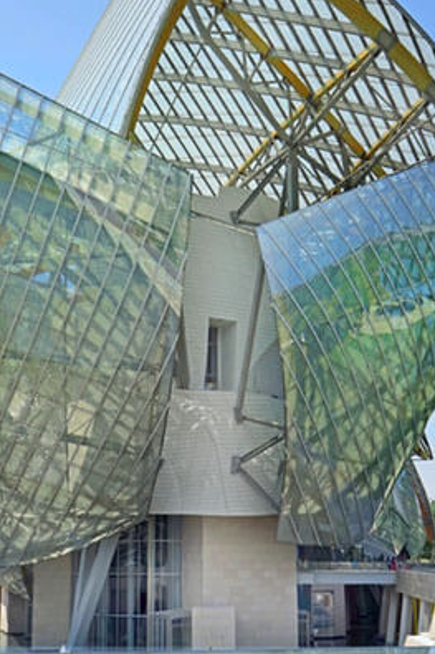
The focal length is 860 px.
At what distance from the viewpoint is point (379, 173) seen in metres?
38.3

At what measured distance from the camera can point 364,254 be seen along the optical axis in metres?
27.2

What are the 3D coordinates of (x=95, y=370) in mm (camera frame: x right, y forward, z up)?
(-3267, 23033, -1143)

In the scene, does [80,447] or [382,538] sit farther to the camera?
[382,538]

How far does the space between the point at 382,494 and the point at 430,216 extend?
941cm

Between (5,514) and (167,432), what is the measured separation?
7048 millimetres

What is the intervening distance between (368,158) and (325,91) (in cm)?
552

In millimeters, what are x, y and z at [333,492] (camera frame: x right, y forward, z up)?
(3642, 27734, -5202)

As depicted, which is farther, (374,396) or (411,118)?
(411,118)

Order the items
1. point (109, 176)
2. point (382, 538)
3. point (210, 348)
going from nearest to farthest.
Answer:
point (109, 176) → point (210, 348) → point (382, 538)

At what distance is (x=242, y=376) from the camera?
2929cm

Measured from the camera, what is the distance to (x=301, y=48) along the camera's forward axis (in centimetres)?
3204

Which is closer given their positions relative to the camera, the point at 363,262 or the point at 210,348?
the point at 363,262

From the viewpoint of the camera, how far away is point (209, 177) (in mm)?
49259

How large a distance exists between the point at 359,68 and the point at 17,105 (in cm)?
1331

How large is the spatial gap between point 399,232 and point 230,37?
11.2 m

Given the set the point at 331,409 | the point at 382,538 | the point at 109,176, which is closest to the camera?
the point at 109,176

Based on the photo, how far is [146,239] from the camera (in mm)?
23164

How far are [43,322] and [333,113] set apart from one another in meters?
19.0

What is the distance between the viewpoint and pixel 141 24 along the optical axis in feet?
90.8

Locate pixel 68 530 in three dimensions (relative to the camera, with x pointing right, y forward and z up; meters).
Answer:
(-4.32, 25.23, -5.88)

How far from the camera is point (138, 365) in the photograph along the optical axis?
23.7m

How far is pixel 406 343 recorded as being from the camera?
1107 inches
